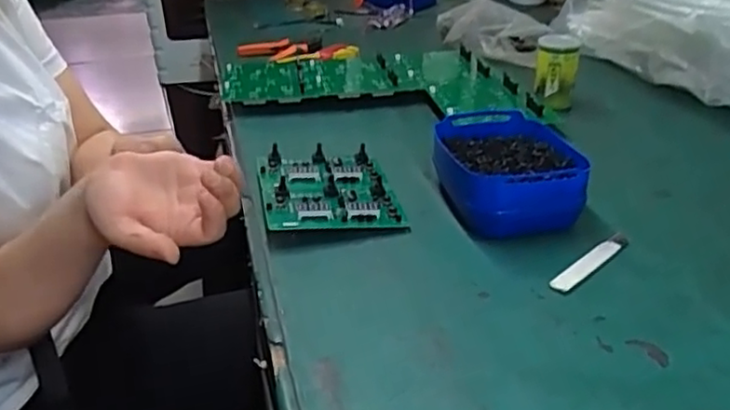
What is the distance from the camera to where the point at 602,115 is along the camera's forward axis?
43.45 inches

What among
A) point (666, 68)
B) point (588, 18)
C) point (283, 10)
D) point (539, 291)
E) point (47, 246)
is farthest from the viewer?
point (283, 10)

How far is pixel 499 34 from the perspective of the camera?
4.241ft

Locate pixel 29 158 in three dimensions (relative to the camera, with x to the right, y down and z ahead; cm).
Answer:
(-31.4, -4.3, 62.1)

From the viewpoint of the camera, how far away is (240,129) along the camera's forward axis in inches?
43.42

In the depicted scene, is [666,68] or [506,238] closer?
[506,238]

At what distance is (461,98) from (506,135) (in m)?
0.26

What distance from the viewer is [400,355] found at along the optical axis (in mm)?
603

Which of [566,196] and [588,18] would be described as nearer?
[566,196]

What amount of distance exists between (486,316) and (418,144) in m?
0.40

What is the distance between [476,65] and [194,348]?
70.8cm

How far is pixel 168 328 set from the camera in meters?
0.81

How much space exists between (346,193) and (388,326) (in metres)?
0.24

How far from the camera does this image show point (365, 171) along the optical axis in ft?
2.89

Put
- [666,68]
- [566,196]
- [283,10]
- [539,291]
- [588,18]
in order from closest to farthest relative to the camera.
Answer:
[539,291] → [566,196] → [666,68] → [588,18] → [283,10]

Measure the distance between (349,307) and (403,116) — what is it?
0.52m

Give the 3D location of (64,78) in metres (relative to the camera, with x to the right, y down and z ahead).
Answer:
(-0.338, -0.142, 0.746)

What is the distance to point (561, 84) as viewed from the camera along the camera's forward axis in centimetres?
107.1

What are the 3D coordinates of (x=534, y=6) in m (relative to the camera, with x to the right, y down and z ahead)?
(0.457, -0.534, 1.782)

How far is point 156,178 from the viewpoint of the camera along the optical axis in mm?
506

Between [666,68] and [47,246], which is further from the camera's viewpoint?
[666,68]

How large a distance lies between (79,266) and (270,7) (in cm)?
146.2

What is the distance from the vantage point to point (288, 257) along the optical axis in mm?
737
